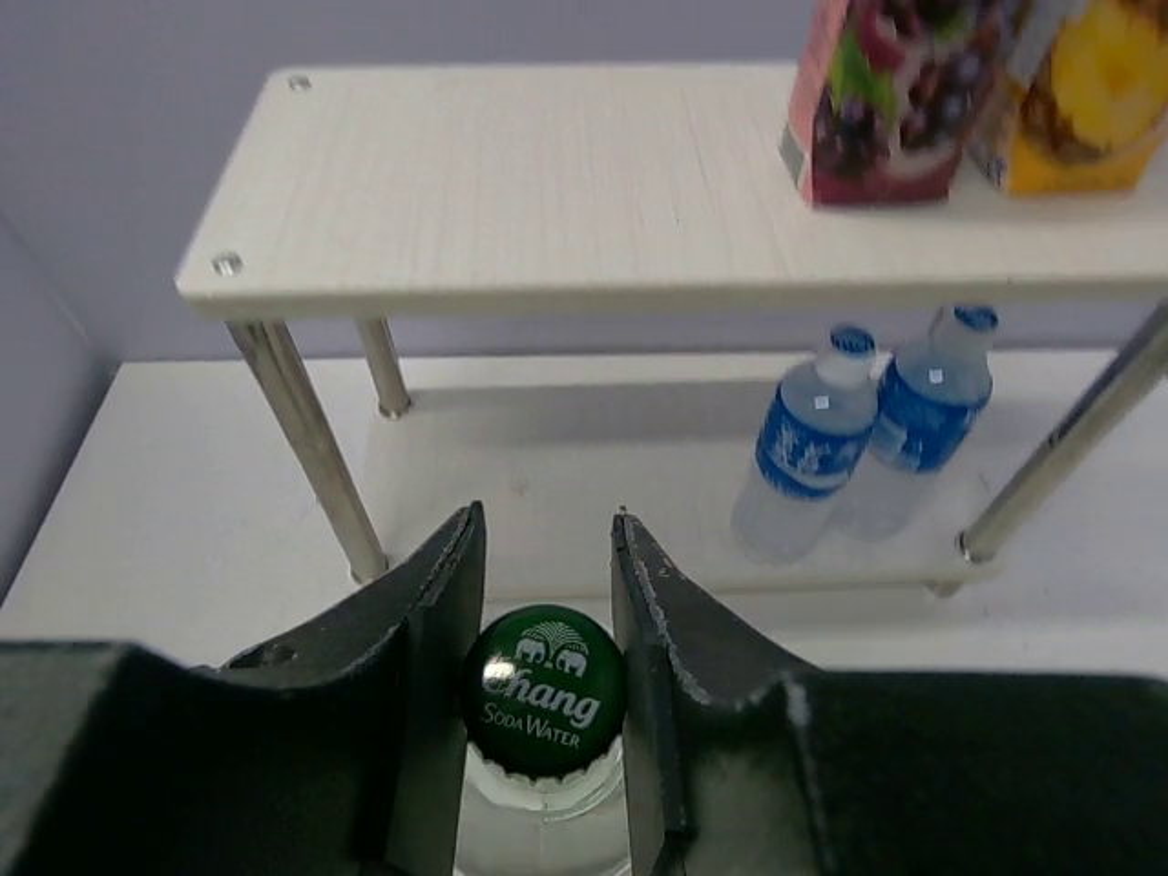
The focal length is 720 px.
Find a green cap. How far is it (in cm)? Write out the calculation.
Location: (544, 667)
Edge pixels: (543, 604), (543, 778)
Span in pixels = 778 - 604 = 174 px
Physical span: about 2.6 cm
Distance from the camera = focal length * physical span / span in pixels = 720 * 2.6 / 174 = 10.8 cm
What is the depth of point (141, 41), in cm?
50.3
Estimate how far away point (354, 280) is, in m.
0.303
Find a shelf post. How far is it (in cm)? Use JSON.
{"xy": [1137, 365], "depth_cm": 38.1}
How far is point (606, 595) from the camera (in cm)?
52.7
